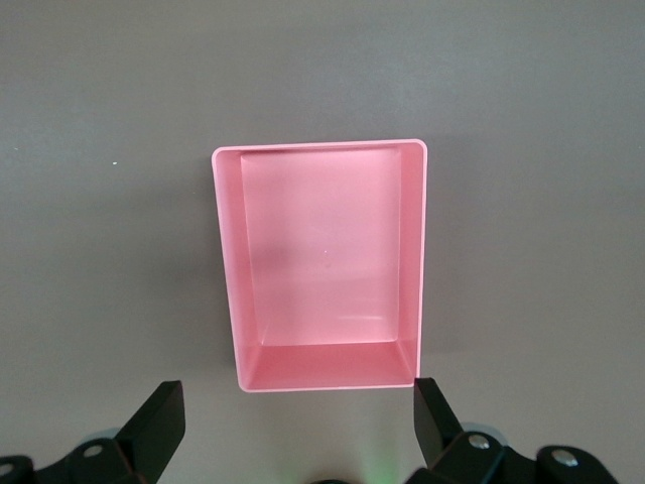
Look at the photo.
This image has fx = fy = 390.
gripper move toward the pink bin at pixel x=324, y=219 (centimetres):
1 right; 5 up; 40 forward
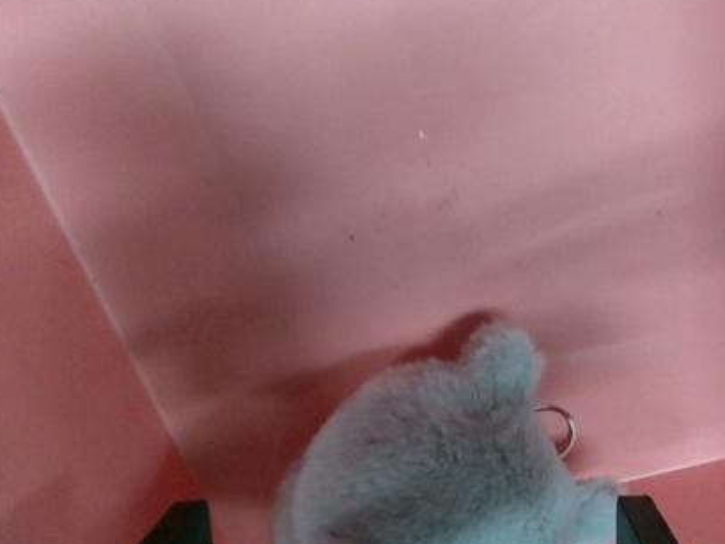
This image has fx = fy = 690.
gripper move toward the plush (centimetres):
0 right; 1 down; 1 forward
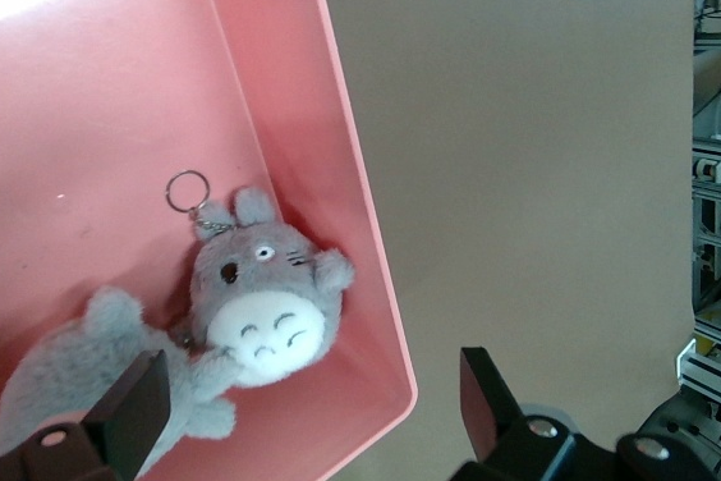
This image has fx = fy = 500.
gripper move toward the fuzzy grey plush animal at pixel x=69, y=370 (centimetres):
11 left; 3 down; 5 forward
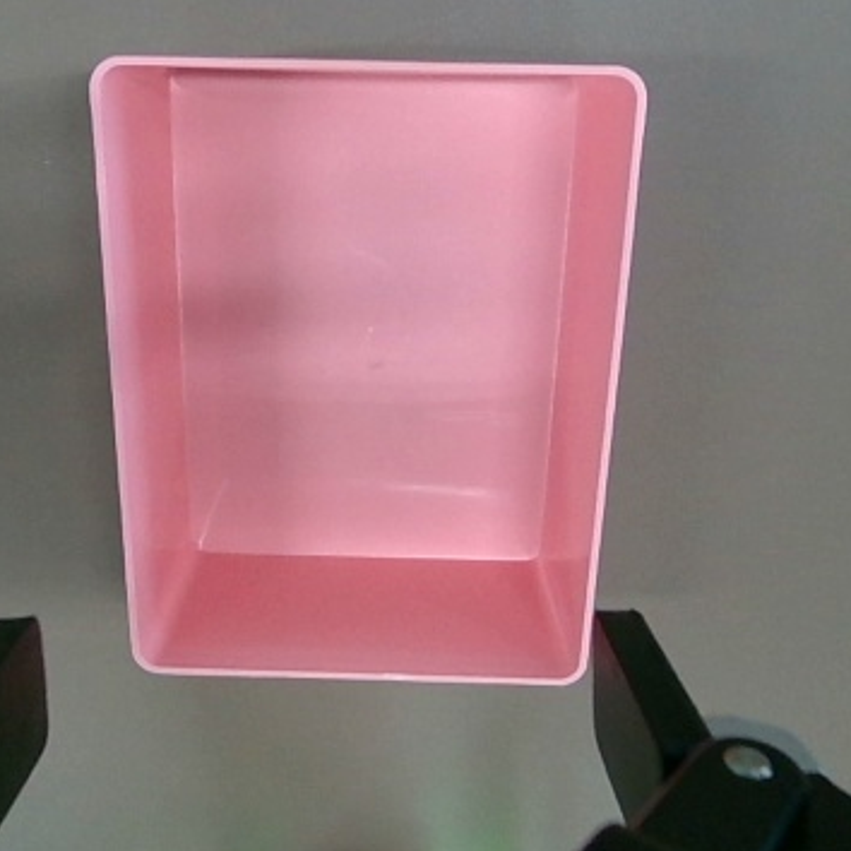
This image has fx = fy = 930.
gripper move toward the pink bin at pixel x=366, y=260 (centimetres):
1 right; 3 up; 36 forward
